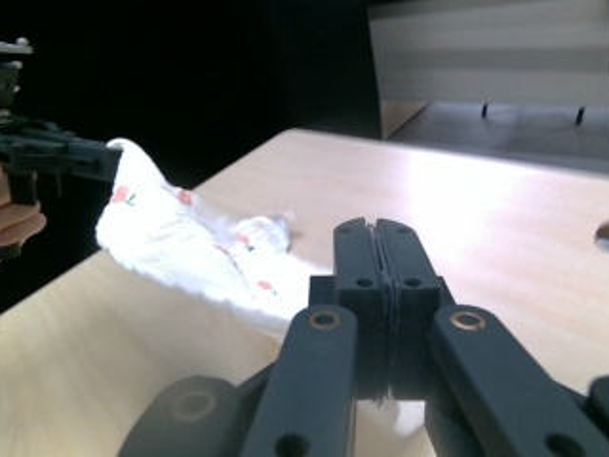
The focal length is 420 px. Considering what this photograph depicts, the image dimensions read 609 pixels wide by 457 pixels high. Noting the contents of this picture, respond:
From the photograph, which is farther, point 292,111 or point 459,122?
point 459,122

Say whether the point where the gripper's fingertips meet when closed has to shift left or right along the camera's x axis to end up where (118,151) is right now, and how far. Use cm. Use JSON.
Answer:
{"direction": "left", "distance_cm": 14.7}

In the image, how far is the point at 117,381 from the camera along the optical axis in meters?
0.383

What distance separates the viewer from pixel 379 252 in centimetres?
9.5

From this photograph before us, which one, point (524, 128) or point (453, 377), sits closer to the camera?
point (453, 377)

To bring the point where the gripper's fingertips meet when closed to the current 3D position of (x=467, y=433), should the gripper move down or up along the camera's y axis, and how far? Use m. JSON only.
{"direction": "down", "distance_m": 0.025}

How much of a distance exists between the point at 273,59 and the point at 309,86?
0.472 ft

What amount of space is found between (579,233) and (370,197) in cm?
22.3

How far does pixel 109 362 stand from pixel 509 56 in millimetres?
1432

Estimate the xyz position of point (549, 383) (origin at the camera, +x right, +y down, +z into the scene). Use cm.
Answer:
(3.2, 2.1, 5.2)

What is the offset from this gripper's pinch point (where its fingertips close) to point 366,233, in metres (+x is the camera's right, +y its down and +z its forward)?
(-0.001, -0.005, -0.007)

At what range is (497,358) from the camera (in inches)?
2.28

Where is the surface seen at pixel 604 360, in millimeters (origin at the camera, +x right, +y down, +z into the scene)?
(195, 86, 253)

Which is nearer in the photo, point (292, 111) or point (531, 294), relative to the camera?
point (531, 294)

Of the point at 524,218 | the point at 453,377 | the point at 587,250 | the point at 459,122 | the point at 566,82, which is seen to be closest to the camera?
the point at 453,377

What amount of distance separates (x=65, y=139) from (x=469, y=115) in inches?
75.76

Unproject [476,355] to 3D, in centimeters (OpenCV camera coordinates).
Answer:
(2.5, 1.9, 5.9)

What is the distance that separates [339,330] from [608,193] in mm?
417

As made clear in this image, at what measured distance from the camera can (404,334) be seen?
7.8 centimetres

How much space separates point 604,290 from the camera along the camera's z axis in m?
0.292

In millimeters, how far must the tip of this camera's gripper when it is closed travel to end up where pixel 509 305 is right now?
250

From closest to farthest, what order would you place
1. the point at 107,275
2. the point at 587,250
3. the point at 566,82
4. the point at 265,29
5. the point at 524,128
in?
the point at 587,250 → the point at 107,275 → the point at 265,29 → the point at 566,82 → the point at 524,128

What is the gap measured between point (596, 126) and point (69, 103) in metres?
1.728

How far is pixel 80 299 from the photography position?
512 millimetres

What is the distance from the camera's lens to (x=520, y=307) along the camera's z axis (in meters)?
0.304

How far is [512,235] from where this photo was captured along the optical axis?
0.367 m

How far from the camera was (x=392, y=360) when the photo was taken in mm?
79
